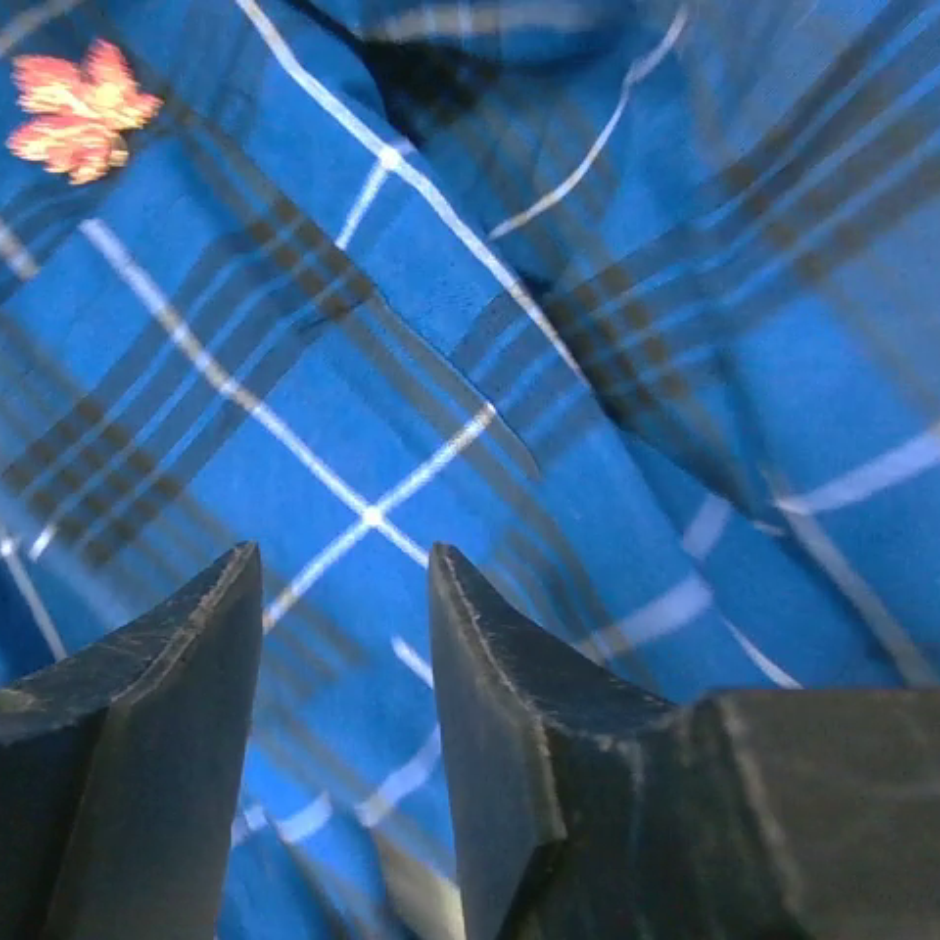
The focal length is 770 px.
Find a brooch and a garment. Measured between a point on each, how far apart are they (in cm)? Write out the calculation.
Brooch: at (87, 102), depth ≈ 23.2 cm
Garment: at (582, 292), depth ≈ 21.6 cm
Difference across the image ≈ 15.8 cm
Depth difference = 23.2 - 21.6 = 1.6 cm
Total distance = sqrt(difference across the image^2 + depth difference^2) = sqrt(15.8^2 + 1.6^2) = 15.9 cm
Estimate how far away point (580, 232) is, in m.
0.215
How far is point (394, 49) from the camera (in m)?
0.208
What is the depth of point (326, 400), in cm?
21.3
